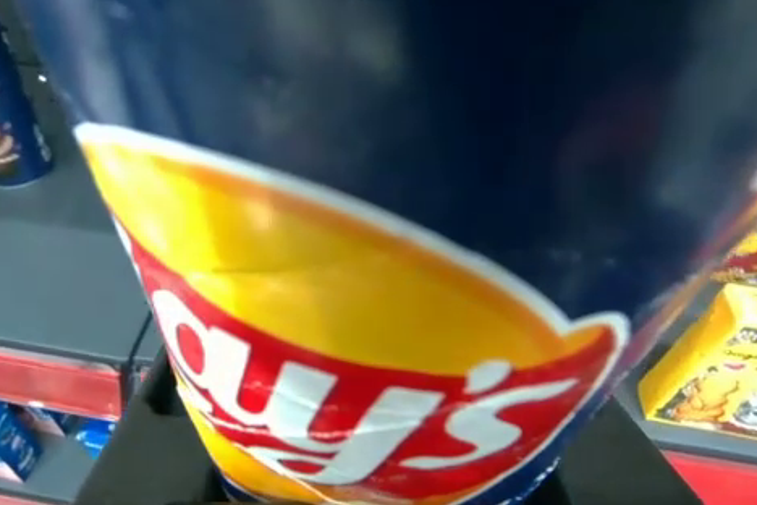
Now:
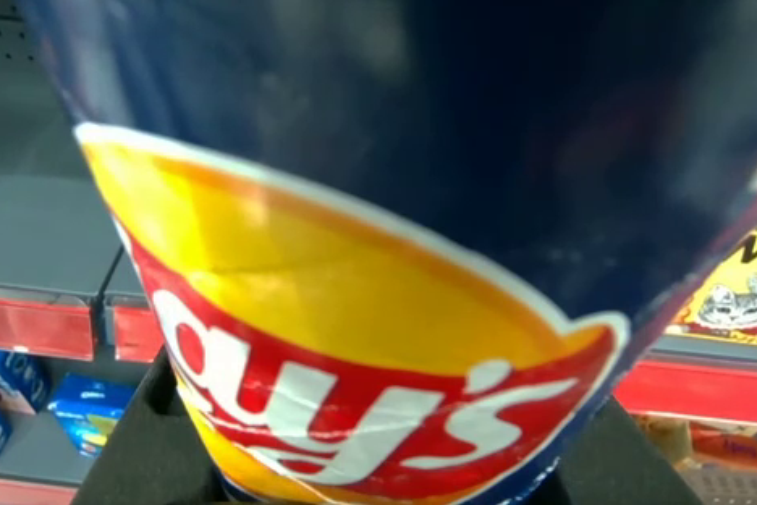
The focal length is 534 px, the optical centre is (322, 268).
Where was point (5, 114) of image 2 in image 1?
[46, 161]
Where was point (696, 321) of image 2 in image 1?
[730, 421]
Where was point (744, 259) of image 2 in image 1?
out of view
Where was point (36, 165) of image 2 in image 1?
[73, 218]
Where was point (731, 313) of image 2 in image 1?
out of view
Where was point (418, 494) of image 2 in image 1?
on the gripper
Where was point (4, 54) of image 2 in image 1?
[46, 98]
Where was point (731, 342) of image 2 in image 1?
out of view
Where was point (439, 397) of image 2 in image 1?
on the gripper
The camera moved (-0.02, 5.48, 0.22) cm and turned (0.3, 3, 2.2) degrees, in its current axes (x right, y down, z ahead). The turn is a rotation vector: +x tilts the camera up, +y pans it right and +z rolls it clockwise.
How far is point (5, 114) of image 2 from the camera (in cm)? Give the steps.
Same point in image 1: (46, 161)
Lens distortion: small
Without the rotation = (46, 161) rotated by (-0.3, -3, -2.2) degrees = (6, 172)
Parallax in y = 172 − 114 = 58 px
Pixels from centre = 172 − 268 = -96 px
Depth = (focal length × move down − pixels from centre × move ahead) / parallax = (534 × 5.48 − (-96) × 0.22) / 58 = (2926.32 − (-21.12)) / 58 = 2947.44 / 58 = 50.8 cm
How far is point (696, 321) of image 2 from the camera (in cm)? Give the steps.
Same point in image 1: (730, 421)
Lens distortion: small
Without the rotation = (730, 421) rotated by (-0.3, -3, -2.2) degrees = (693, 404)
Parallax in y = 404 − 321 = 83 px
Pixels from centre = 404 − 268 = 136 px
Depth = (focal length × move down − pixels from centre × move ahead) / parallax = (534 × 5.48 − 136 × 0.22) / 83 = (2926.32 − 29.92) / 83 = 2896.4 / 83 = 34.9 cm
